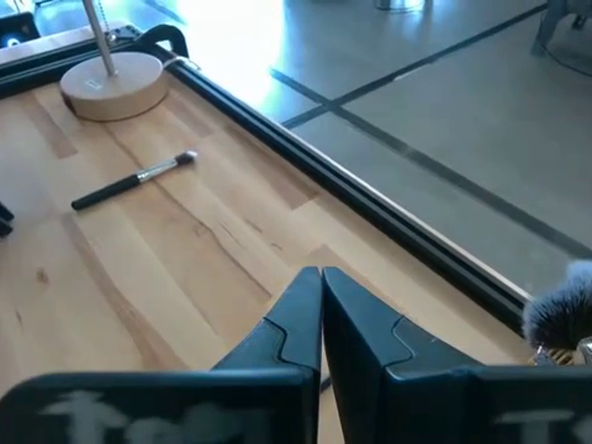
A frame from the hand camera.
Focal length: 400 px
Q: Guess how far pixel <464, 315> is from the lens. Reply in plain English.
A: The range from the camera to pixel <464, 315> is 0.319 metres.
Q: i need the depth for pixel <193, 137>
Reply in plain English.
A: From the viewpoint of this photo, pixel <193, 137> is 0.502 metres away.
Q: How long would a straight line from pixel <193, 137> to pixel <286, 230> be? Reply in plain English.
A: The estimated distance from pixel <286, 230> to pixel <193, 137> is 0.200 metres.
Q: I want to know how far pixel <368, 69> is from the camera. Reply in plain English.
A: The image puts pixel <368, 69> at a depth of 2.419 metres.
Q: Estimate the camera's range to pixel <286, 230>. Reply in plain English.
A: The distance from the camera to pixel <286, 230> is 0.391 metres.
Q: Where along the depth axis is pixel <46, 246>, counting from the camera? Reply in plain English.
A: The camera's distance to pixel <46, 246> comes out to 0.381 metres.
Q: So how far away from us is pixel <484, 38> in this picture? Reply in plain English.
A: From the viewpoint of this photo, pixel <484, 38> is 2.689 metres away.
